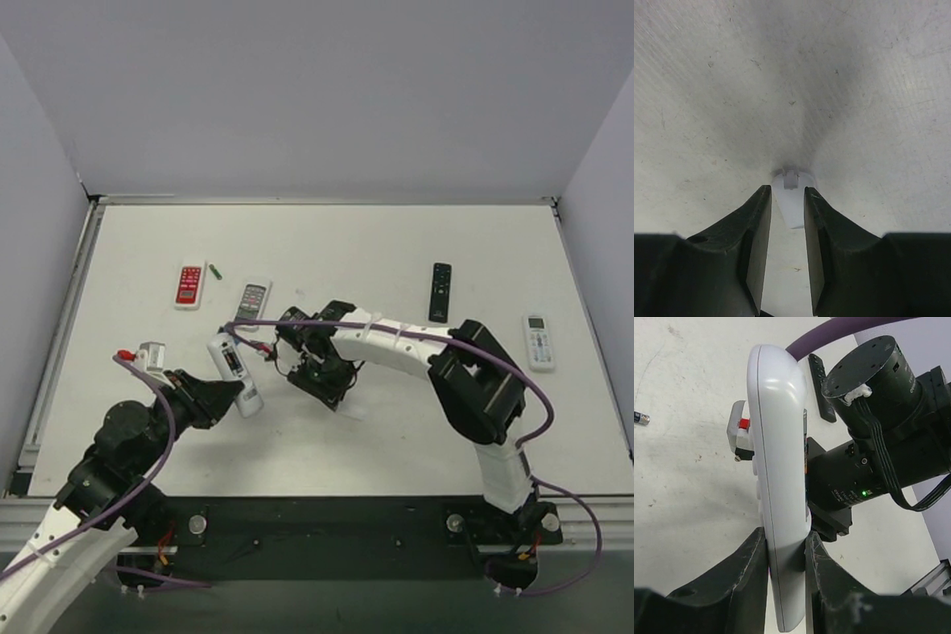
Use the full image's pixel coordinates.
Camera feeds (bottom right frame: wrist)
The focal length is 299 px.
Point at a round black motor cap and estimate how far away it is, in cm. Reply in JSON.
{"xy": [863, 370], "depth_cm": 18.5}
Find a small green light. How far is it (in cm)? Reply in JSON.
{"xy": [864, 493], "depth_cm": 25.7}
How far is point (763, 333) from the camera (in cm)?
51.9
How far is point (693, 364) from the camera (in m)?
0.376
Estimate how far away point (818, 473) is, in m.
0.270
